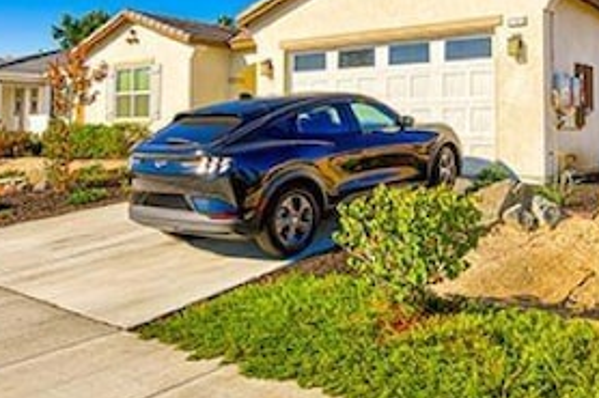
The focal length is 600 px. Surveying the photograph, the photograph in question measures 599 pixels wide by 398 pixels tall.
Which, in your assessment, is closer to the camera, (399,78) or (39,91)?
(399,78)

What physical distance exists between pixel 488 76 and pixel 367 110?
3.53 meters

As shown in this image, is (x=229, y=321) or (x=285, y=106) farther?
(x=285, y=106)

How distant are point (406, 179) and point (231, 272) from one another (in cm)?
271

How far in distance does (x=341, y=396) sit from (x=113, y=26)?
18.3m

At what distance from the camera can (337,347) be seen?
436 centimetres

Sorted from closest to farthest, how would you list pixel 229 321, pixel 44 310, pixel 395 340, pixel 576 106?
pixel 395 340 → pixel 229 321 → pixel 44 310 → pixel 576 106

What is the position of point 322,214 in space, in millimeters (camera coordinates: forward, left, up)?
(7248, -309, -142)

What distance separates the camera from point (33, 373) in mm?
4748

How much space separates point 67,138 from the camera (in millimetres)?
12420

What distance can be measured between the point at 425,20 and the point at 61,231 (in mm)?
6914

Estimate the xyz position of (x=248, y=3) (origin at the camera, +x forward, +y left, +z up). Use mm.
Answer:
(13760, 1116, 4532)

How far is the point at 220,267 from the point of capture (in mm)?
6937

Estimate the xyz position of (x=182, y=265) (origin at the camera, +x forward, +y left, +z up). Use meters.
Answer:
(7.21, 1.21, -0.67)

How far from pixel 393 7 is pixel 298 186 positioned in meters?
6.04

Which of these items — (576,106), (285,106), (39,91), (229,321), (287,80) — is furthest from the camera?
(39,91)

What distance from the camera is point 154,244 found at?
8266mm

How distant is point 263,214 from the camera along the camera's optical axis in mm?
6660

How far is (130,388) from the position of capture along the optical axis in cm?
432

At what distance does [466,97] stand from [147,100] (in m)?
11.4

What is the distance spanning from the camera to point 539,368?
138 inches

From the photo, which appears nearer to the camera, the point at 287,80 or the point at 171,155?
the point at 171,155

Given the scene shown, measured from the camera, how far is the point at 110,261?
7.65 metres
